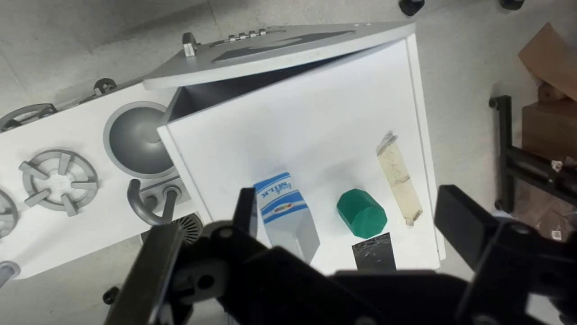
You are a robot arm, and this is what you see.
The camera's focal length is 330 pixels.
Question: Depth estimate for the pale tape strip near [400, 180], please.
Answer: 37.9 cm

Question: At what distance from the camera does the carton near [288, 217] appear?
Answer: 26.9 cm

Question: Please verify whether the lens is less than 7 cm from the spot at [478, 222]. (yes/no)
Answer: no

Question: Find the distance between the spot at [527, 136] and the camera.
Answer: 148.0 cm

Question: which of the spot at [556, 221] and the spot at [171, 286] does the camera see from farther away
Answer: the spot at [556, 221]

Question: What distance separates the spot at [432, 34] from the camera?
Answer: 122.4 cm

Question: How much distance separates the camera from the spot at [550, 126]?
Answer: 135.4 cm

